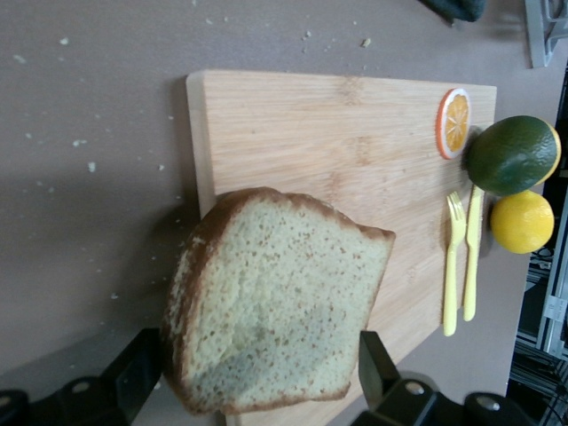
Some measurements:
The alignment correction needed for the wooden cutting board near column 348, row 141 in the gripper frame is 2 inches to the right and 4 inches up.
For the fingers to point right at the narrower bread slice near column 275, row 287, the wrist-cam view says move up.
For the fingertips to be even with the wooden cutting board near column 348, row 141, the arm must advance 2 inches.
